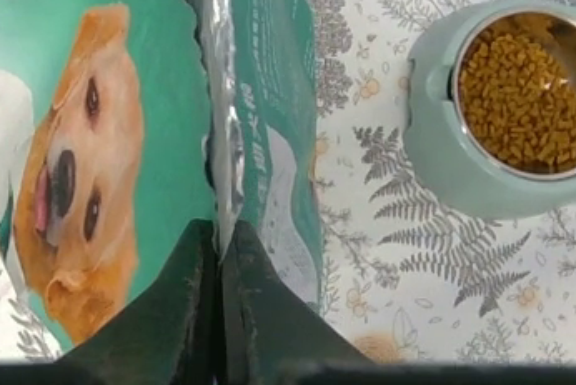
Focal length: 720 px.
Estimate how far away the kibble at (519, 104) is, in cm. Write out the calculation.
Physical size ~ 10.7 cm
Edges: (478, 37), (561, 170)
Size in the image = sqrt((561 - 478)**2 + (170 - 37)**2) = 157 px
Distance = focal length * physical size / size in the image = 720 * 10.7 / 157 = 49.1 cm
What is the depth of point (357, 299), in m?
0.492
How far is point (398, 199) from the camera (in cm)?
50.8
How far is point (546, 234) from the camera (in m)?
0.513
